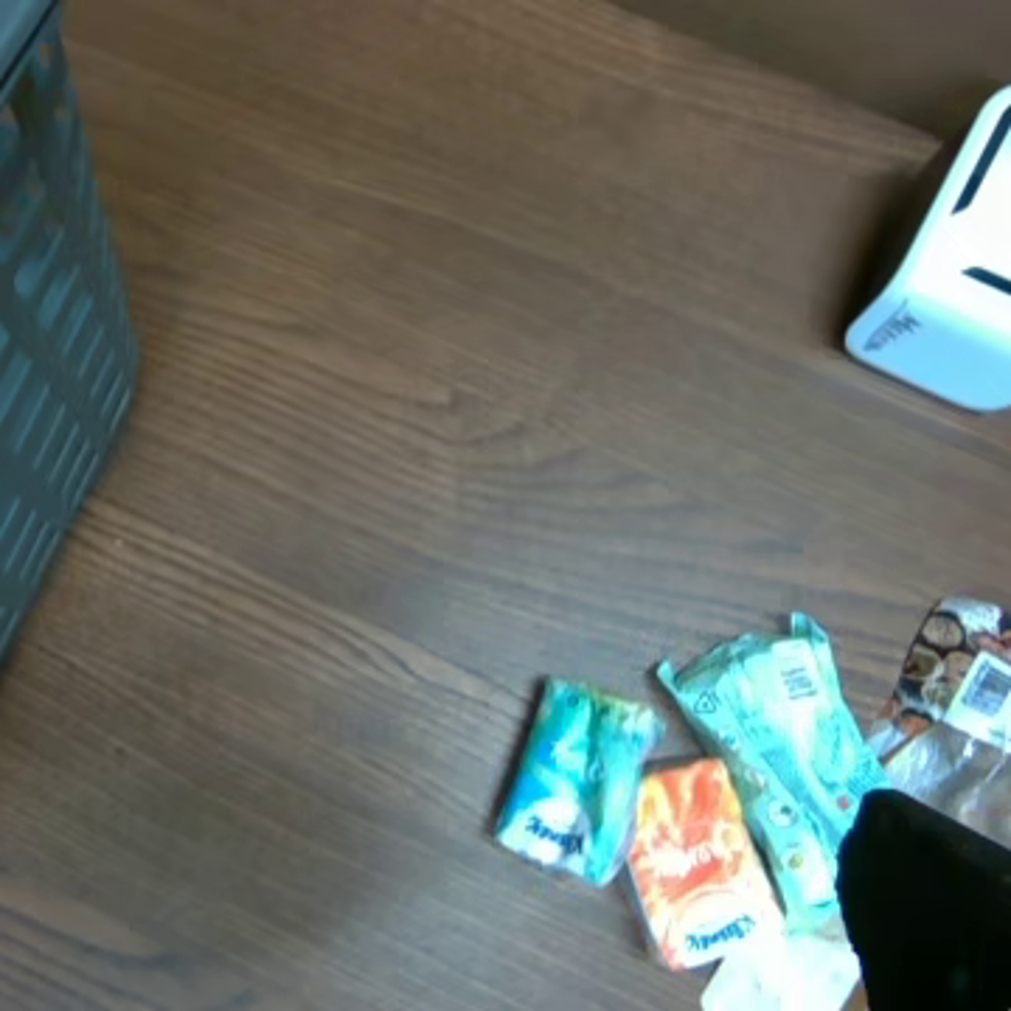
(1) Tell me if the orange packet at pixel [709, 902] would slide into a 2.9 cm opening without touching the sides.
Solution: no
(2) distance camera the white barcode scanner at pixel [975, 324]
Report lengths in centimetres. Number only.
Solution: 41.1
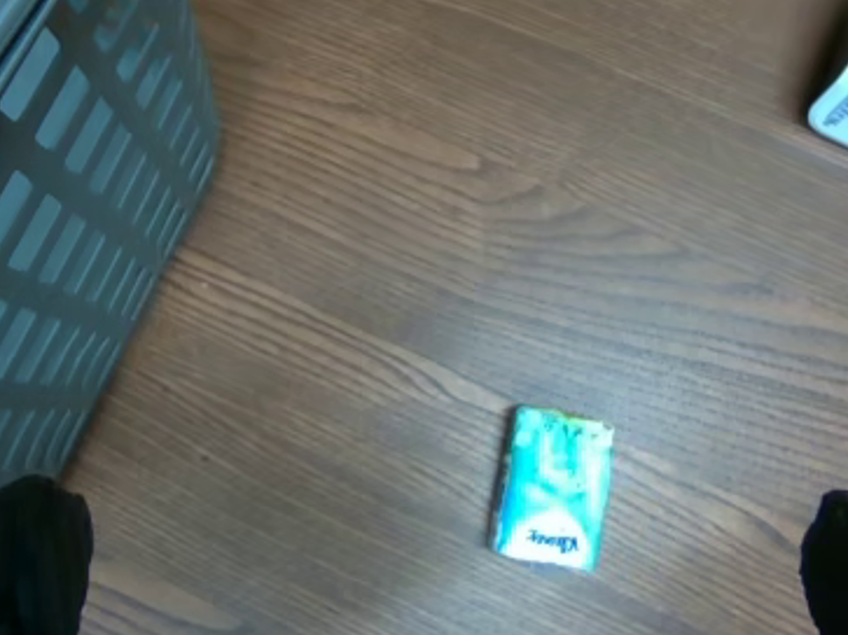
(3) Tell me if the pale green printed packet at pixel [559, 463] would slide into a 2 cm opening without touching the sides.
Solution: no
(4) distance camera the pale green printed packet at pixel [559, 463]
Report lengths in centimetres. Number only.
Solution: 38.7
